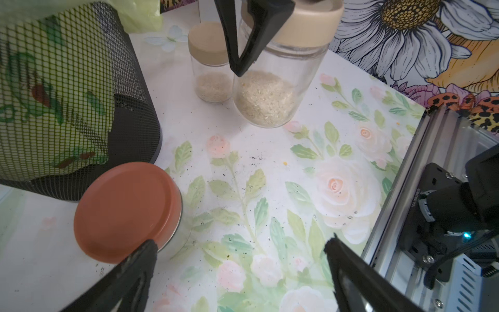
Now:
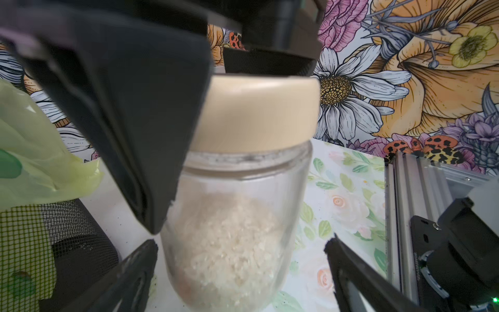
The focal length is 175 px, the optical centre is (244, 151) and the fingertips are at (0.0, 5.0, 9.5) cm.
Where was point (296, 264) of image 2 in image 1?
[313, 170]
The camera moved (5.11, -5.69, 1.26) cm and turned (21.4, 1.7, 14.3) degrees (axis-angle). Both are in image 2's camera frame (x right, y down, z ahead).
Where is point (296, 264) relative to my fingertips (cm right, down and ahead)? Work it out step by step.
Match in image 1: (313, 170)
Lens distortion: small, but non-square pixels can throw off triangulation
Estimated depth ≈ 28.3 cm
Right of the camera ≈ 8.5 cm
Down from the camera ≈ 17.2 cm
From the fingertips = (right, down, depth) - fingertips = (8.5, 17.2, 28.3) - (0.0, 5.0, 9.5) = (8.5, 12.2, 18.8) cm
Would closing now pinch that exact spot? no
